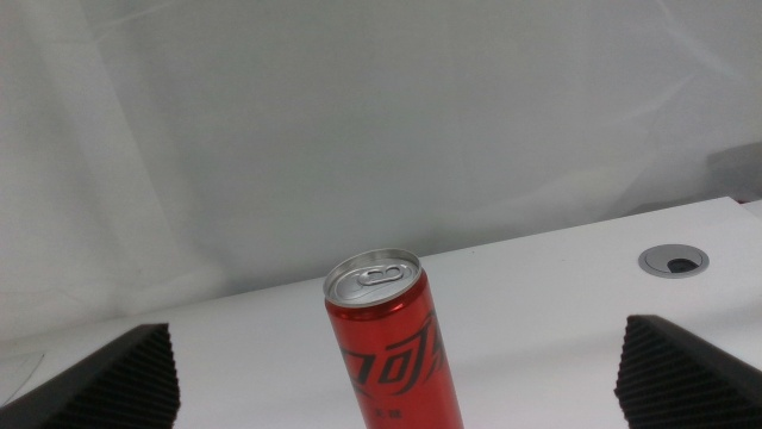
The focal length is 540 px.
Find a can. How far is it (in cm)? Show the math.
Pixel: (379, 303)
Opposite edges: (343, 357), (440, 333)
Apparent size = √((440 − 343)² + (357 − 333)²) = 100 px
Actual size ≈ 5.2 cm
Distance from the camera = focal length × actual size / apparent size = 540 × 5.2 / 100 = 28.1 cm
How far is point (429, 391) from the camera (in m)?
0.281
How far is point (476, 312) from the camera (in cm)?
48.5
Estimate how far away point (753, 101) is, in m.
0.587
